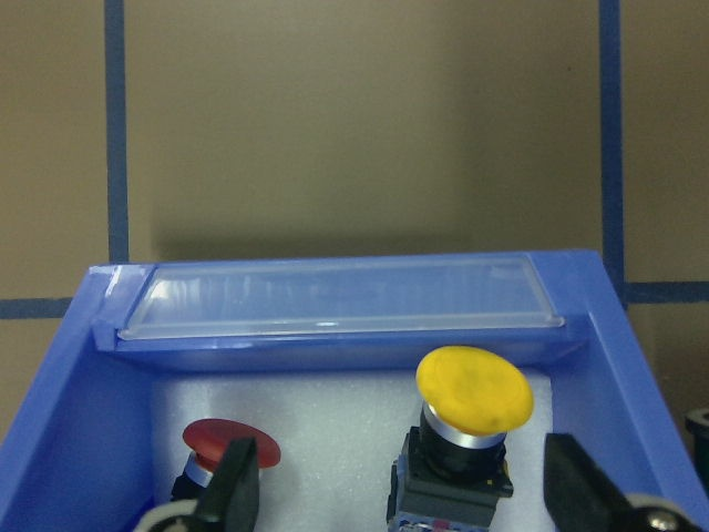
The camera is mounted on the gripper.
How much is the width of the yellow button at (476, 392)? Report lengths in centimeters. I'd estimate 3.8 cm.
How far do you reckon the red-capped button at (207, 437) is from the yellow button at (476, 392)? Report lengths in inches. They're about 4.0 in apart.
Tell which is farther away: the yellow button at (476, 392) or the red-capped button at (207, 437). I think the red-capped button.
